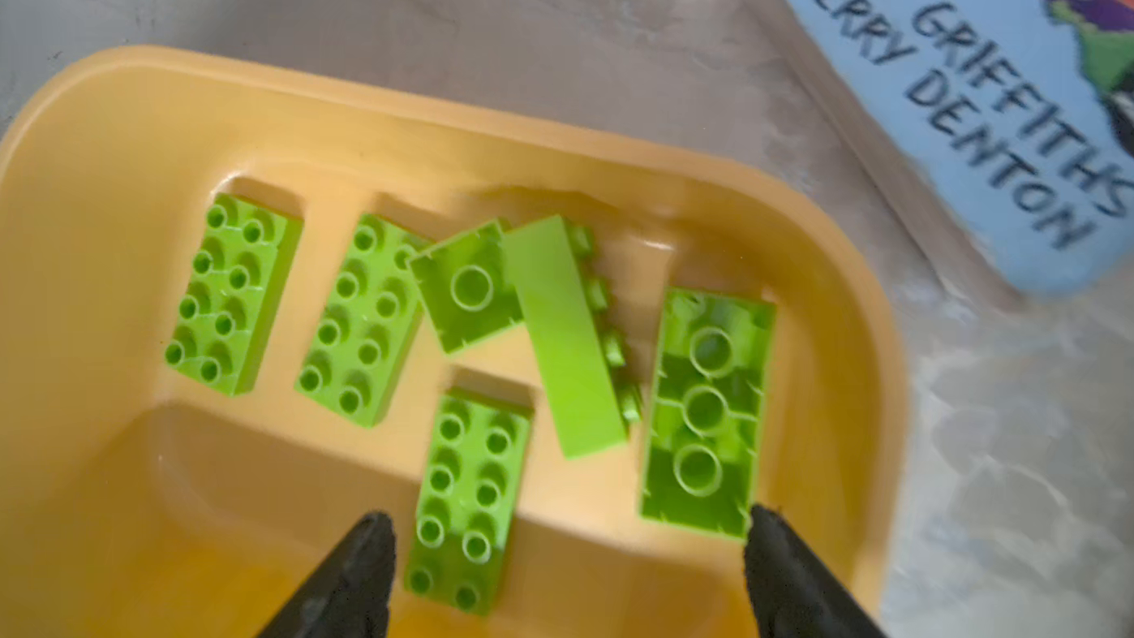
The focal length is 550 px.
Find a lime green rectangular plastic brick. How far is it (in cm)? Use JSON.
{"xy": [478, 444], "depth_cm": 18.5}
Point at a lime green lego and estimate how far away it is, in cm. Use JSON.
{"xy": [241, 265], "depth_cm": 19.8}
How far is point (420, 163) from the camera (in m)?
0.187
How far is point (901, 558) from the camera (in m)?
0.173
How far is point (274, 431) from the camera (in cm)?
20.8
